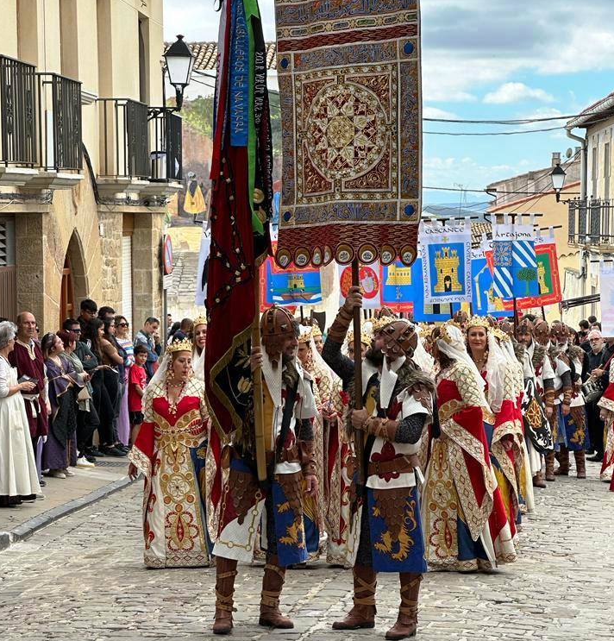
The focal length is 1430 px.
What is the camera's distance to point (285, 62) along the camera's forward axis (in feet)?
28.1

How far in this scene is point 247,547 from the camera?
819cm

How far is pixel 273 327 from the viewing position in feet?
27.7

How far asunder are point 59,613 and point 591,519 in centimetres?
642

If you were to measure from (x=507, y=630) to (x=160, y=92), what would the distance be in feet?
66.5

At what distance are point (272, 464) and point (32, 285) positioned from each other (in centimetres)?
1162

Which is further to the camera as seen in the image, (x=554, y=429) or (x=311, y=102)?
(x=554, y=429)

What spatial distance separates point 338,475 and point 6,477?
3983 mm

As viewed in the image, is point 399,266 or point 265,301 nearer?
point 265,301

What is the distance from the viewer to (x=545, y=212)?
54734 mm

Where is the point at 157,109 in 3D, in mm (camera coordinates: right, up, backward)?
(-2517, 3554, -24122)

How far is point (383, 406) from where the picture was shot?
8344 millimetres

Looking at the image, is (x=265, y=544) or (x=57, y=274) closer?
(x=265, y=544)

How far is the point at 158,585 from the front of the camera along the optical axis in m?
10.1

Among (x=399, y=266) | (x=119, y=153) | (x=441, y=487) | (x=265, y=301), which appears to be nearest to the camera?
(x=441, y=487)

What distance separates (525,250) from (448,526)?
985cm

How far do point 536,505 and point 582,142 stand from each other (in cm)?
3079

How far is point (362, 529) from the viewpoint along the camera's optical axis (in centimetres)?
834

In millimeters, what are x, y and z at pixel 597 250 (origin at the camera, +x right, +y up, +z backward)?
(7758, 1867, -38310)

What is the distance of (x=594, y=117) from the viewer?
1605 inches

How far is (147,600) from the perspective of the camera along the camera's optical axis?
371 inches

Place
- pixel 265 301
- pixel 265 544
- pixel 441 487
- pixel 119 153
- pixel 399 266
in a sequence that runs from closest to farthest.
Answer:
pixel 265 544 < pixel 441 487 < pixel 265 301 < pixel 399 266 < pixel 119 153

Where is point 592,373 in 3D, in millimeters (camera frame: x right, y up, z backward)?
(3666, -686, -18380)
